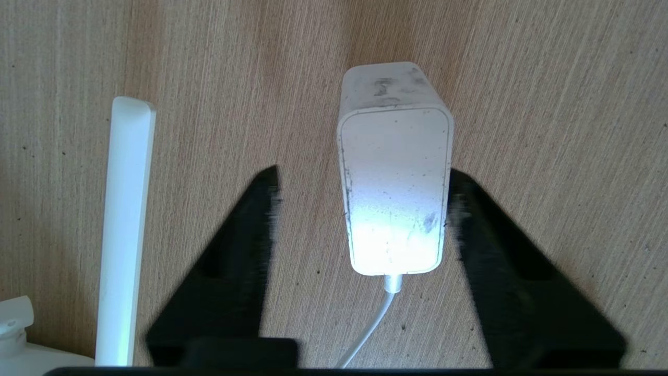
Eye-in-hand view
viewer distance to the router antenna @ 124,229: 14.8 centimeters
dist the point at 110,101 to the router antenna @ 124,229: 5.8 centimeters
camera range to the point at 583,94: 13.7 centimeters
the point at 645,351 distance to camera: 16.0 centimeters
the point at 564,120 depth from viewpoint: 14.0 centimeters
